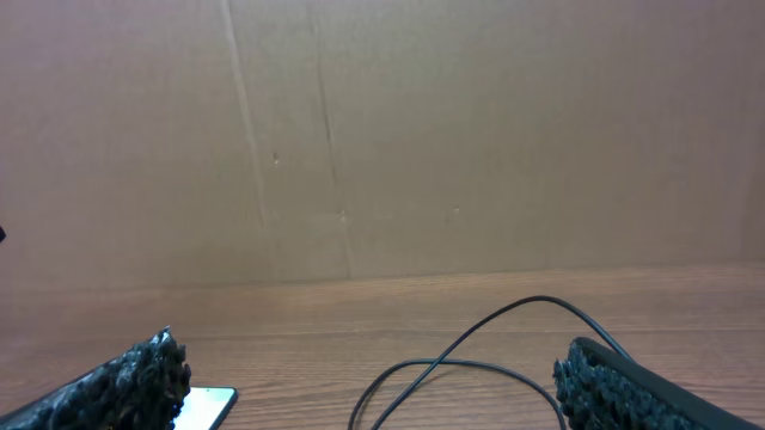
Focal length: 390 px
- Distance between end-effector fingertips and the phone? [metres] A rough figure will do.
- 0.42 meters.
